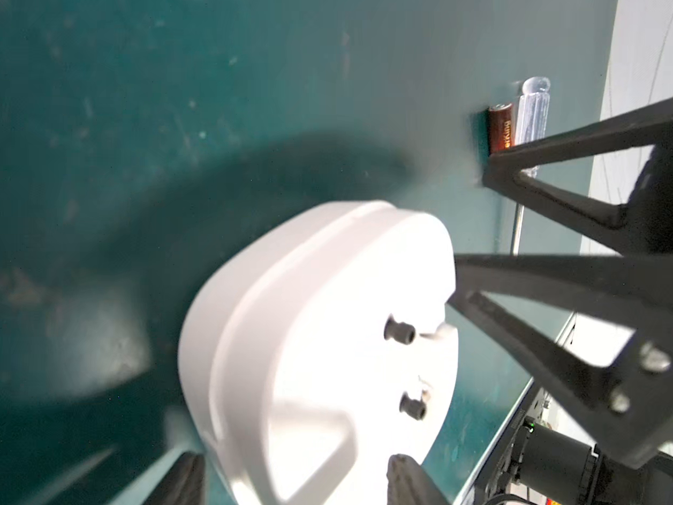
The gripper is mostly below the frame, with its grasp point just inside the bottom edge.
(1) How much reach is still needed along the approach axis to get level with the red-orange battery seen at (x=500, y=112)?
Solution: 16 centimeters
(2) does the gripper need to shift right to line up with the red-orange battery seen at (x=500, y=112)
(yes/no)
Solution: yes
